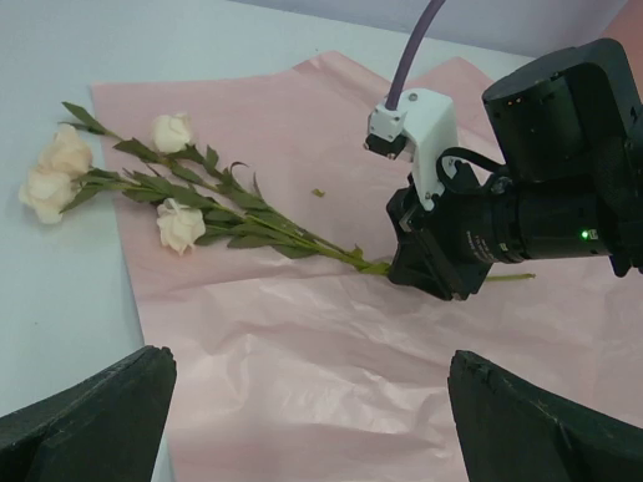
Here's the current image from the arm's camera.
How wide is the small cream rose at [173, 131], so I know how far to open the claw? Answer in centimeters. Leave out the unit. 3.9
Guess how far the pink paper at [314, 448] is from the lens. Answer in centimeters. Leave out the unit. 36.0
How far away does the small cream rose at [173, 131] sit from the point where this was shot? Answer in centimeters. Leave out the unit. 46.3
